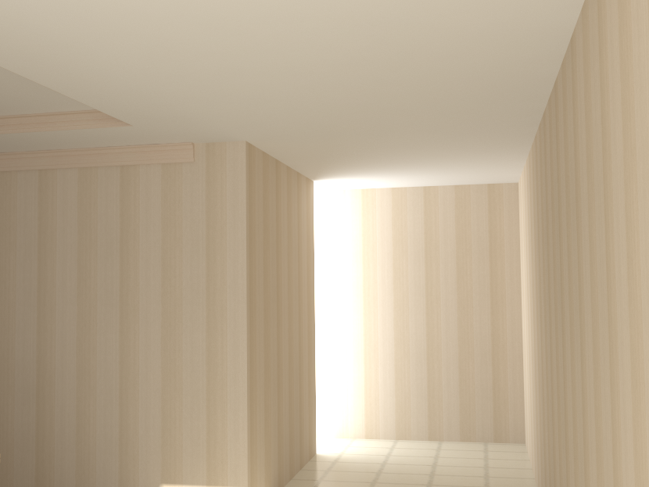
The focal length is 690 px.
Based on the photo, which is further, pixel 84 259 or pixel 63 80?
pixel 84 259

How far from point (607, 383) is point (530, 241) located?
127 inches

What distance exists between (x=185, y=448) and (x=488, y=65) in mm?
3111

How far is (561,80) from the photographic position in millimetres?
3068

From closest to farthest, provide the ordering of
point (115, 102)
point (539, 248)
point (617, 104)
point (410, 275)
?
1. point (617, 104)
2. point (115, 102)
3. point (539, 248)
4. point (410, 275)

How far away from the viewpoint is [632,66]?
1650 millimetres

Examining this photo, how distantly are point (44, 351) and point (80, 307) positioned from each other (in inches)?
15.9

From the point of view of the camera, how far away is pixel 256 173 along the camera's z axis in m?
4.82

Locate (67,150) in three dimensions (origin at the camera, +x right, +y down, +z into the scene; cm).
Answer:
(-178, -64, 486)

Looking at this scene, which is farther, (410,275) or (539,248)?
(410,275)

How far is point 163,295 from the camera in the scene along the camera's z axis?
470 cm

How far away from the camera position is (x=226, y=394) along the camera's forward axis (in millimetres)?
4561

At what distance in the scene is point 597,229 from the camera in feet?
7.24

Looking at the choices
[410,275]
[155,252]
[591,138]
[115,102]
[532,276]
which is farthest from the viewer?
[410,275]

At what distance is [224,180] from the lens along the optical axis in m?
4.65

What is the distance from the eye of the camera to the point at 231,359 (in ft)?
15.0

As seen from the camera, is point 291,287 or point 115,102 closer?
point 115,102

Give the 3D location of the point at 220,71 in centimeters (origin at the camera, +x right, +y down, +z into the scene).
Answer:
(-46, -77, 313)

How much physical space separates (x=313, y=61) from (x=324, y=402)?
4.63m

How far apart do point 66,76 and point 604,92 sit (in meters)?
2.33

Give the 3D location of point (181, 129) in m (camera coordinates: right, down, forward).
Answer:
(-0.87, -0.70, 4.28)

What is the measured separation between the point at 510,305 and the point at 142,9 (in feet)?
16.5

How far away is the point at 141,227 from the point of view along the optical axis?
476 cm
